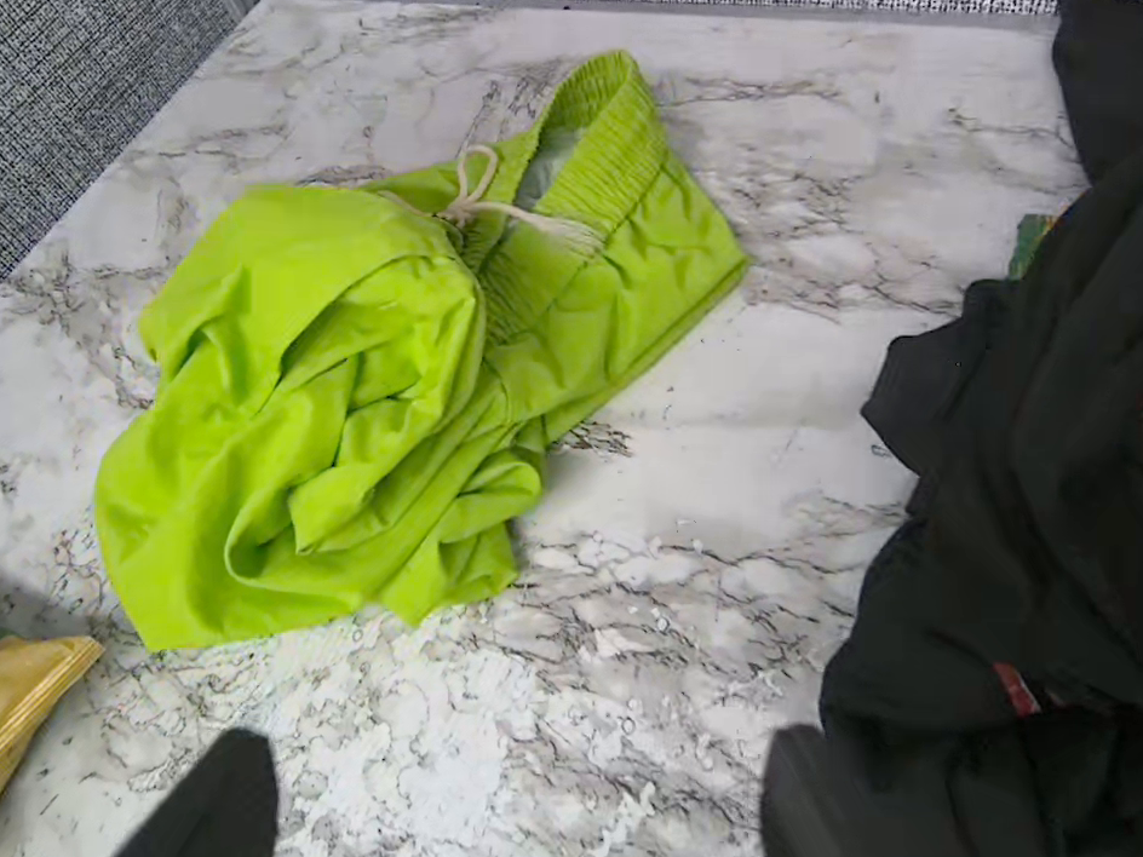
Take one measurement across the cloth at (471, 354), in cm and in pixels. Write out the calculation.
Real size ≈ 32.9 cm
Edges: (96, 497), (740, 252)
Size in pixels = √((740 − 96)² + (497 − 252)²) = 689 px
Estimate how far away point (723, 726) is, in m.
0.316
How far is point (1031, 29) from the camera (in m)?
0.476
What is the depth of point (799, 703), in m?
0.312
